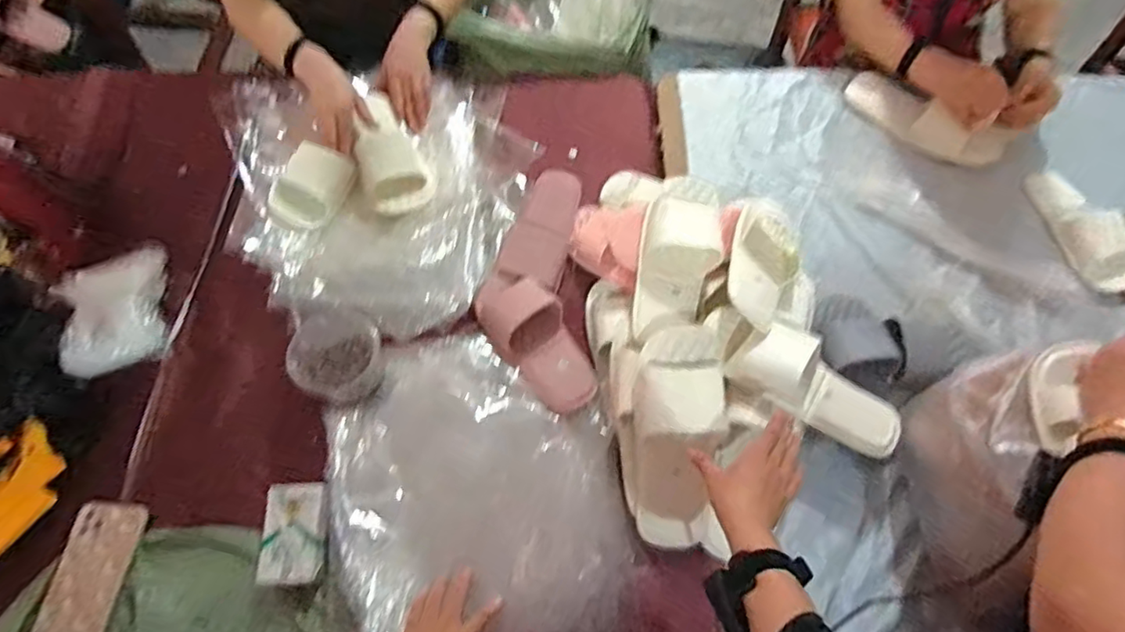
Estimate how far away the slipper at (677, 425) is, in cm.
75.3
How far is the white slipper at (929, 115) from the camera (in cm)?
104.3
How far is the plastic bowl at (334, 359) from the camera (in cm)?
79.1
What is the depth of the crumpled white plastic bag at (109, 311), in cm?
84.2
